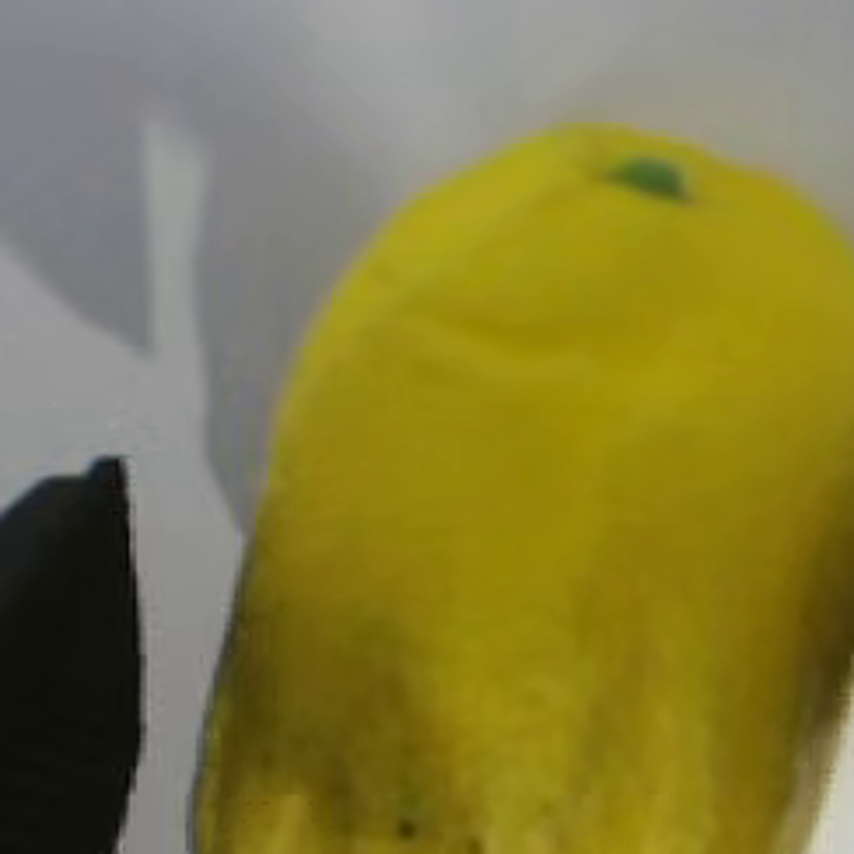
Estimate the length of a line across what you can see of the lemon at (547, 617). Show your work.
Real size ≈ 4.0 cm
Opposite edges: (258, 528), (844, 709)
Size in the image = sqrt((844 - 258)^2 + (709 - 528)^2) = 613 px
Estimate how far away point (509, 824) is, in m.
0.100
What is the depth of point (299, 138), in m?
0.152
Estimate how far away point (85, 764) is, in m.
0.108
